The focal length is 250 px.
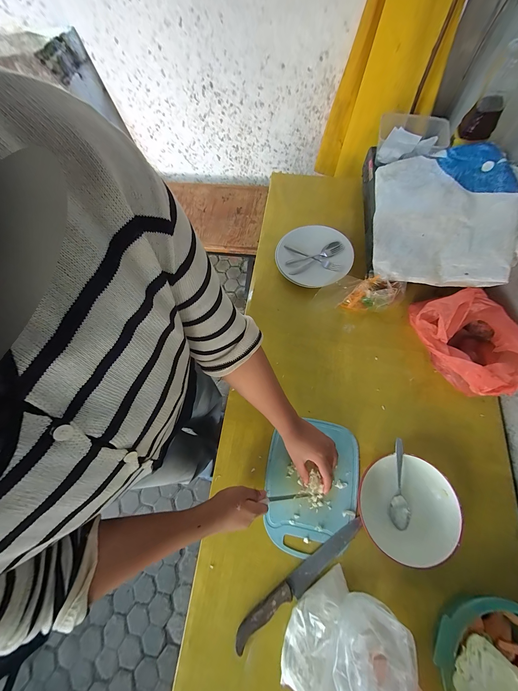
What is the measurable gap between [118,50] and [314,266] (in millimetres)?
1084

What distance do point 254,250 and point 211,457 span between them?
34.16 inches

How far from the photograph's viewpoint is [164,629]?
1.014m

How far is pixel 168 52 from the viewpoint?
2.825 ft

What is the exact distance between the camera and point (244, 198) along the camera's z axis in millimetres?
1146

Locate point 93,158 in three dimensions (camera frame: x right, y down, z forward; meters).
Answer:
(-0.114, -0.129, 0.169)

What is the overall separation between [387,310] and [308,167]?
36.19 inches

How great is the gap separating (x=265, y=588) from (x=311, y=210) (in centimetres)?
93.6

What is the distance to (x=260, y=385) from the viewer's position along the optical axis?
0.456m

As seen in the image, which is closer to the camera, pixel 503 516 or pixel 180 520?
pixel 180 520

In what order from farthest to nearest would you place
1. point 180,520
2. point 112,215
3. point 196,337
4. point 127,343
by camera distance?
point 180,520 → point 196,337 → point 127,343 → point 112,215

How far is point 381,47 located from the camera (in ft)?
2.416

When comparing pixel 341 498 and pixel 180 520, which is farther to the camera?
pixel 341 498

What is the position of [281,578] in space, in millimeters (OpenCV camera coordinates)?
(40, 424, 447)

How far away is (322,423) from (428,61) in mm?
1051

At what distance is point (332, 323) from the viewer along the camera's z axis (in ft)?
2.051

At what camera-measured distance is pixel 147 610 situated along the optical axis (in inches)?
40.89

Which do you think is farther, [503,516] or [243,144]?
[243,144]

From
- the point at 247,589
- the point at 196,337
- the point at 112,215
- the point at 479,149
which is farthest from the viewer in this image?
the point at 479,149

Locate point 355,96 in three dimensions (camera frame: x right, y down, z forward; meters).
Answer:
(0.340, -0.881, 0.870)

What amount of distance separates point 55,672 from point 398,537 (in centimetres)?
153.8

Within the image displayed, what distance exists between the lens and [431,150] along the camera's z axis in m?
0.616

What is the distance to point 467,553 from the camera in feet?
1.528
